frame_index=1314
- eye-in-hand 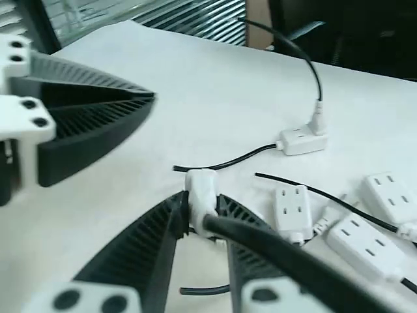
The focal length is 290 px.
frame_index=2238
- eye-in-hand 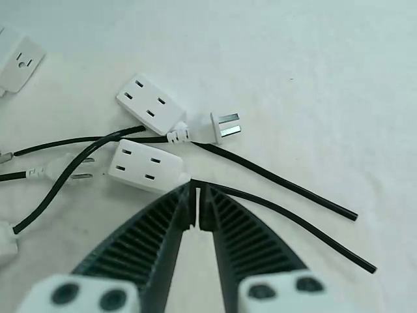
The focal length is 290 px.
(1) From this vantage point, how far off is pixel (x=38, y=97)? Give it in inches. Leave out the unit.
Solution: 10
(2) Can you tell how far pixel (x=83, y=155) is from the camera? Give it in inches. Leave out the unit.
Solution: 9
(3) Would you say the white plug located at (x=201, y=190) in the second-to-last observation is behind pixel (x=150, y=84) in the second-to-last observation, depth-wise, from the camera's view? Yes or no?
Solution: no
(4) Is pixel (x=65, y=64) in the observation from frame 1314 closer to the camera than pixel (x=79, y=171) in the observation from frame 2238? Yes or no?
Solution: yes
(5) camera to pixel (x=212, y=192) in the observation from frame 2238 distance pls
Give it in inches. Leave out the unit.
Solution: 5
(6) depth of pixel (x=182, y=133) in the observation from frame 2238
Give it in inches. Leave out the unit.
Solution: 8
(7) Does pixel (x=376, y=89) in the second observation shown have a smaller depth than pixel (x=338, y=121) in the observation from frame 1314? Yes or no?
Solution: yes
